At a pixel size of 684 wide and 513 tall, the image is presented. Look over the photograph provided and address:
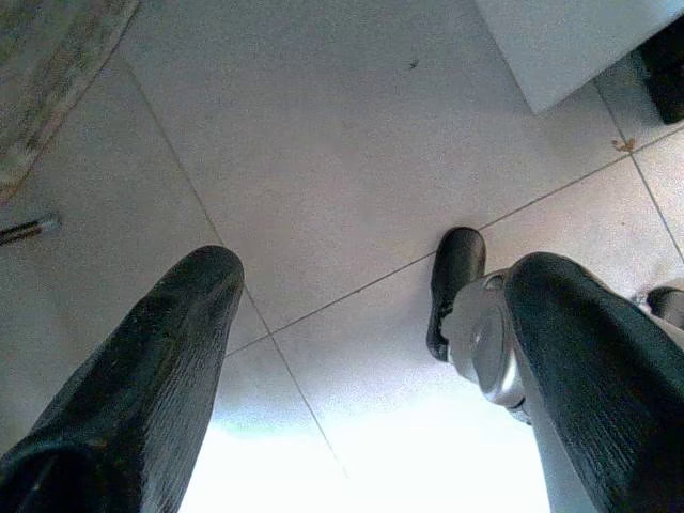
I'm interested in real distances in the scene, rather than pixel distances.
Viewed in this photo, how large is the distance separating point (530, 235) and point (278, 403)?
0.452 m

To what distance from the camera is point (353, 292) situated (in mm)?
645

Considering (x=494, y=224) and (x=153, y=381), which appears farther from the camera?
(x=494, y=224)

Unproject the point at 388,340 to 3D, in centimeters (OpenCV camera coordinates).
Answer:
(6.5, 12.6, 64.6)

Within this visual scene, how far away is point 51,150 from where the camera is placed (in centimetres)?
70.6

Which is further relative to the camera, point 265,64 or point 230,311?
point 265,64

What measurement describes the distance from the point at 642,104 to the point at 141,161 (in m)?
0.719

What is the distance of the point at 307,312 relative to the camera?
657 millimetres

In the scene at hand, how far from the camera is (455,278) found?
1.974 feet

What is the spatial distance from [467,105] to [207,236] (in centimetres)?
42.1

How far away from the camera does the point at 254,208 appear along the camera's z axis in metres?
0.649

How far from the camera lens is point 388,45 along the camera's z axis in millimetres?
599

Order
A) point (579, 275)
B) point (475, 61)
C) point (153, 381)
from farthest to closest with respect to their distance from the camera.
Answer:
point (475, 61)
point (579, 275)
point (153, 381)

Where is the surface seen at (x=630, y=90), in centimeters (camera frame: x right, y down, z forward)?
(37.9, -21.9, 57.4)

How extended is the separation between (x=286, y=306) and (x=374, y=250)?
0.157 meters

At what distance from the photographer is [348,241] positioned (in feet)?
2.093

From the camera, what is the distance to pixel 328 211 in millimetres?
636

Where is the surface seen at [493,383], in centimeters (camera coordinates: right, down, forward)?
(10.8, 9.3, 31.5)

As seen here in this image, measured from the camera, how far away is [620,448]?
0.063 metres

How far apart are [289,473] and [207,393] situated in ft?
2.251

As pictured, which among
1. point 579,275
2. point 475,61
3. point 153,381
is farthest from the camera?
point 475,61

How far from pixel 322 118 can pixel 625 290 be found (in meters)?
0.488

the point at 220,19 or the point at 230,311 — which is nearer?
the point at 230,311
